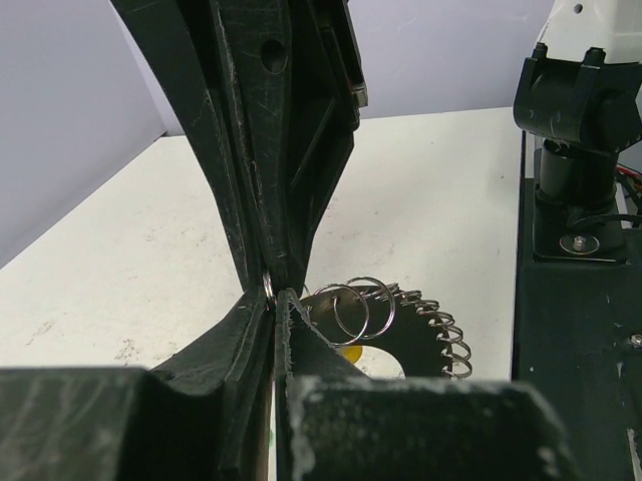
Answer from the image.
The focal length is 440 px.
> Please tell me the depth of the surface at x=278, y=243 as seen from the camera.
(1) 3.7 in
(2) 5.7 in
2
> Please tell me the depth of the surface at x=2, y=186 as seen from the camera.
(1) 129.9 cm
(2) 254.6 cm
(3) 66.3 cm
3
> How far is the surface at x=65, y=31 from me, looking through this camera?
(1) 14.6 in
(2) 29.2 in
2
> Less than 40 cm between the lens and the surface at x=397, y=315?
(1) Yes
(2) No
1
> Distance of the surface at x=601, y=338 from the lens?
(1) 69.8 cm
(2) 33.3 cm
2
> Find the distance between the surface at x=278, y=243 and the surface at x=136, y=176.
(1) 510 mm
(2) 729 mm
2
